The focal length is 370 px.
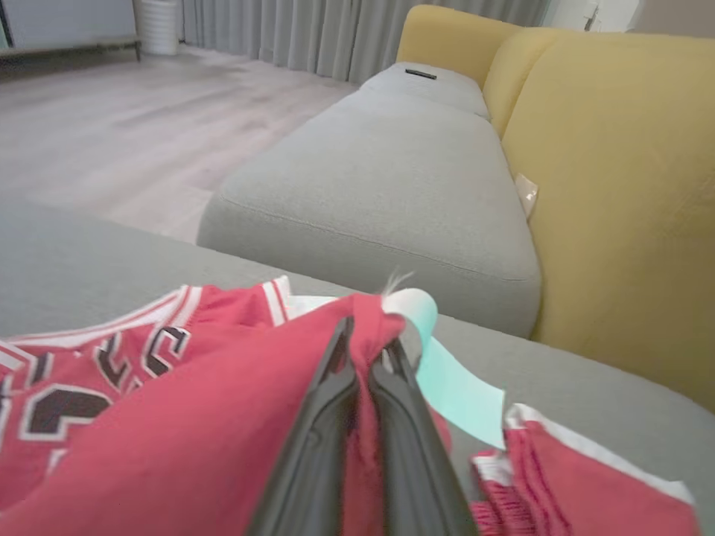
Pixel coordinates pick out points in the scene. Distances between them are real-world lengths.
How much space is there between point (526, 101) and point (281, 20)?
115.36 inches

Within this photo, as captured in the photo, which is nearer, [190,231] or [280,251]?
[280,251]

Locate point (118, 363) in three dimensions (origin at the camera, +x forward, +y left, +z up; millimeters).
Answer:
(203, 136, -54)

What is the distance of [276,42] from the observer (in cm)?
340.1

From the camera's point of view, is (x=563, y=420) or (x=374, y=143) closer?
(x=563, y=420)

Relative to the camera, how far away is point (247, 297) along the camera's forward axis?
293mm

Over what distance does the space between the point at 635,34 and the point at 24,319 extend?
1.101 m

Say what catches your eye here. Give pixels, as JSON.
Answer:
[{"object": "pale green tag", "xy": [459, 391]}]

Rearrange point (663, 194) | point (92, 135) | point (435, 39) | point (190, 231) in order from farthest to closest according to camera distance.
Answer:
point (435, 39), point (92, 135), point (190, 231), point (663, 194)

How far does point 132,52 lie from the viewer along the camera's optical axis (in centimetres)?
286.3

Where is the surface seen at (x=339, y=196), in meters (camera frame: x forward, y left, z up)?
(0.594, 0.029, 0.113)

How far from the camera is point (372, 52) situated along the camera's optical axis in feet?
10.843

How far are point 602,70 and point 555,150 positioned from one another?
0.154 m

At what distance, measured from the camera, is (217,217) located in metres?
0.577

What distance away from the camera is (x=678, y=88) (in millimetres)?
447

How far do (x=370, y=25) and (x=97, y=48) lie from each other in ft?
6.880

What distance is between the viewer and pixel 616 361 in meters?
0.475

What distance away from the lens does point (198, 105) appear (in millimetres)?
2063
